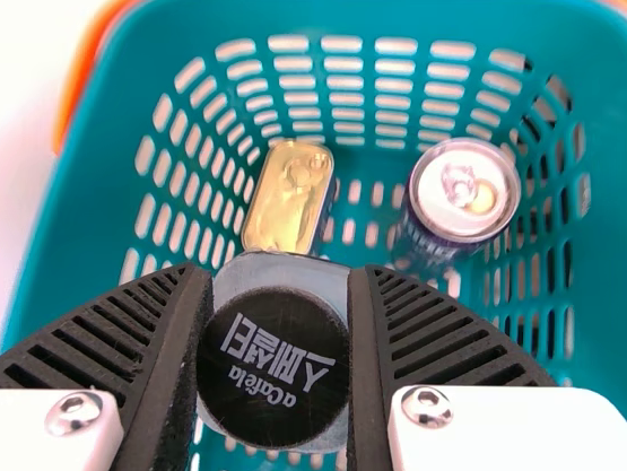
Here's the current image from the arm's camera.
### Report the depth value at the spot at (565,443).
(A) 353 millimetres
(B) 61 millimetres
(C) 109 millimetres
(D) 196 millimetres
B

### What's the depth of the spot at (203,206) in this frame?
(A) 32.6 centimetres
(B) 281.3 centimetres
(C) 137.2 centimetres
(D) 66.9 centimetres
A

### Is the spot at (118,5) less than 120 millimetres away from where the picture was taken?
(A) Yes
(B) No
B

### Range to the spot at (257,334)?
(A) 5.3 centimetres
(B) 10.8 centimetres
B

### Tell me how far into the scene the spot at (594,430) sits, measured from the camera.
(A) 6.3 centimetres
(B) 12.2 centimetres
A

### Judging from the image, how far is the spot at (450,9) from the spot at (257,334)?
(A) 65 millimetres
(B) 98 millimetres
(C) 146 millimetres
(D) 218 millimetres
D

